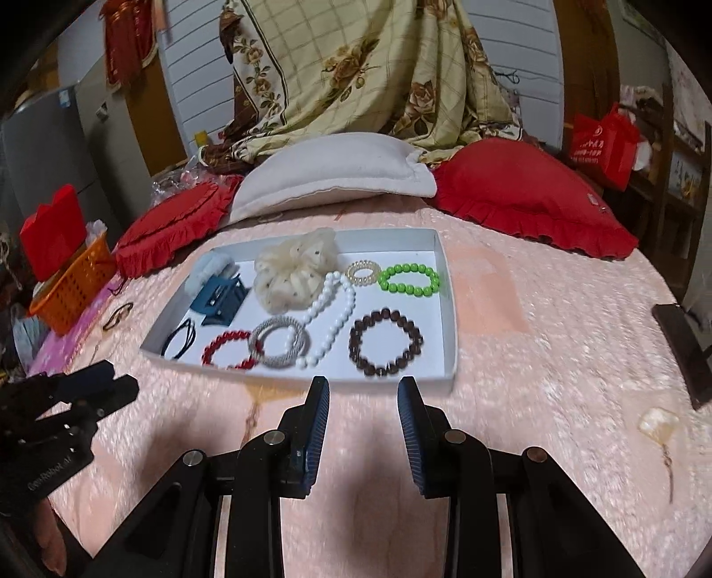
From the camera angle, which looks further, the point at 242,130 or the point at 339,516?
the point at 242,130

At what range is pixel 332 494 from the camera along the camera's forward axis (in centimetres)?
16.1

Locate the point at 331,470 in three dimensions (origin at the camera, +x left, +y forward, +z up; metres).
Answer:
(0.019, 0.174, -0.110)

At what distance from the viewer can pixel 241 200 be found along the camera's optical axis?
0.449 m

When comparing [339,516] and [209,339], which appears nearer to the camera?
[339,516]

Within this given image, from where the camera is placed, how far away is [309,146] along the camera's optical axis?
452mm

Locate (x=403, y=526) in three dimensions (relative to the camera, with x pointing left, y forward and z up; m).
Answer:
(-0.029, 0.138, -0.137)

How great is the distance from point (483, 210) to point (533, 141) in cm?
69.0

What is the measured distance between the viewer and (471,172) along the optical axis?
1.288ft

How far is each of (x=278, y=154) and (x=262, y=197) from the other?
0.126 m

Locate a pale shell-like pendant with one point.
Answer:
(658,427)

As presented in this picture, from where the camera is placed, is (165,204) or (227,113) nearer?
(165,204)

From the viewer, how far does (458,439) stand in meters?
0.076

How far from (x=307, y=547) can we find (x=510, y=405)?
0.183m

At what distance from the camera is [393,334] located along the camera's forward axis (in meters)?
0.251

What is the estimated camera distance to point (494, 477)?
61 mm

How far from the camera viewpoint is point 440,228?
0.355 m

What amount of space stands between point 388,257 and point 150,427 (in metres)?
0.342
